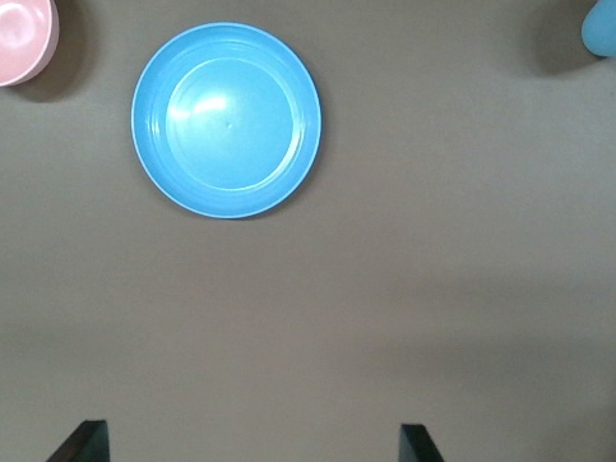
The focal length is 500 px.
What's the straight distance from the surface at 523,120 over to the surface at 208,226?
36.2 cm.

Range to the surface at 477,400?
58.0 cm.

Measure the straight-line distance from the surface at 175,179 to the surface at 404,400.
36.7 cm.

